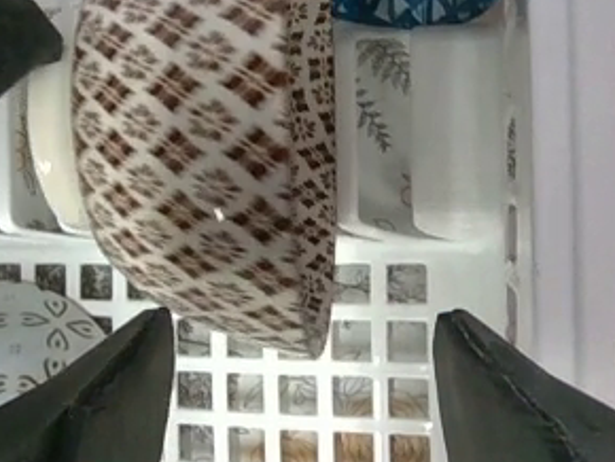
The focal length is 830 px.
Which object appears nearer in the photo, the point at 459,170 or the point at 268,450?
the point at 459,170

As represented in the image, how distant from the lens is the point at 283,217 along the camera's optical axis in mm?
150

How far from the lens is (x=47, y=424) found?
89mm

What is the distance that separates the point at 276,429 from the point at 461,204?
0.377 ft

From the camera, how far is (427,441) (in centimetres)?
29.1

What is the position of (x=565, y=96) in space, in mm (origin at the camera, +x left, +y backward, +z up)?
(-46, -149, 24)

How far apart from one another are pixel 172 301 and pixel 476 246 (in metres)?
0.145

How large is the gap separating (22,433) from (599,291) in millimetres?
103

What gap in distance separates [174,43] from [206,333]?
175mm

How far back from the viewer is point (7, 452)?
8.1 centimetres

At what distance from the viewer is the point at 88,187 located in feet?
0.542

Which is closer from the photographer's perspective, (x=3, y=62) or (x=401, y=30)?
(x=3, y=62)

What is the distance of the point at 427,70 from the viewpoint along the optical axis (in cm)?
24.5

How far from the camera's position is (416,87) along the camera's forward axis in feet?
0.807

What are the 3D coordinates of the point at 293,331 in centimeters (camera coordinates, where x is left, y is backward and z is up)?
(0.3, -16.8, -2.0)

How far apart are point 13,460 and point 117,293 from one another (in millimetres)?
244

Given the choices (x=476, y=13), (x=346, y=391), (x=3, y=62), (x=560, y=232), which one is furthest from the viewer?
(x=346, y=391)

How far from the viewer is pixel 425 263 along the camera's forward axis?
28.7 cm

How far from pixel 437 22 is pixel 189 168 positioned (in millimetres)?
121

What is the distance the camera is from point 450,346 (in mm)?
132

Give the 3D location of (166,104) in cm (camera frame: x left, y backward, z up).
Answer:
(2.6, -15.1, 2.3)

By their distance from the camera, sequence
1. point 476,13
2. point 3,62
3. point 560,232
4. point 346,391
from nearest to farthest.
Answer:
point 560,232 < point 3,62 < point 476,13 < point 346,391

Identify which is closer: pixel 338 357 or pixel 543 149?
pixel 543 149
